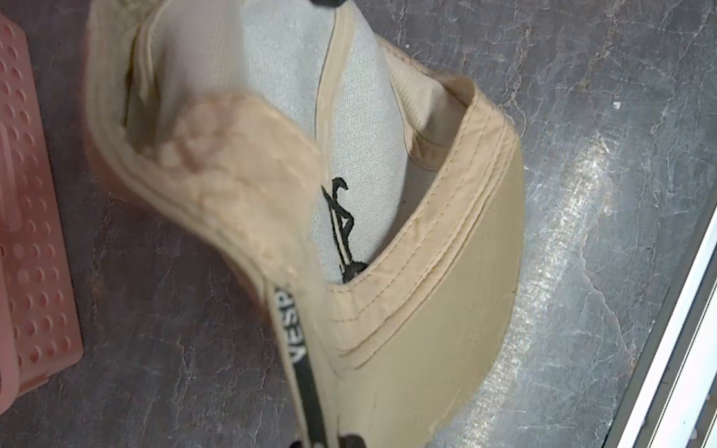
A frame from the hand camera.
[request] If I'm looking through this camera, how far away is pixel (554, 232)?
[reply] about 307 millimeters
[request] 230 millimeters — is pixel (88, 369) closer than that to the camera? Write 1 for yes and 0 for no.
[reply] 0
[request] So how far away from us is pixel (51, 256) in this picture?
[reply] about 281 millimeters
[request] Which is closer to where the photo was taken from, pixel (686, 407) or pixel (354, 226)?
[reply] pixel (354, 226)
